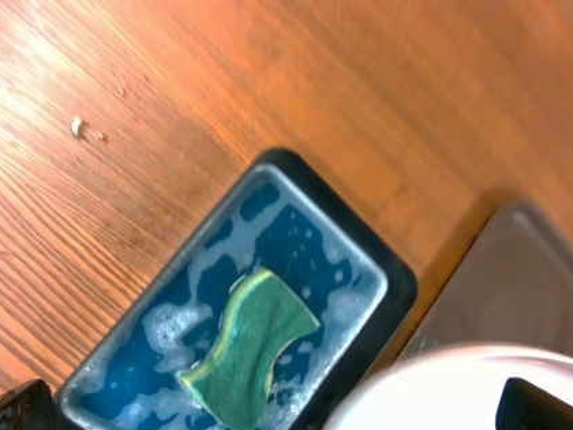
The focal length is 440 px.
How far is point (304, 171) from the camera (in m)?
0.389
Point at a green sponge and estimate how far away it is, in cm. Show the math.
Position in the image: (248, 347)
Edges: (210, 412), (289, 286)
Size in the image = √((289 − 210)² + (412 − 286)²) = 149 px
Actual size ≈ 12.3 cm
Distance from the camera = focal length × actual size / size in the image = 440 × 12.3 / 149 = 36.3 cm
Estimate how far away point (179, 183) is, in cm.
35.7
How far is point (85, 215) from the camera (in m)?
0.334
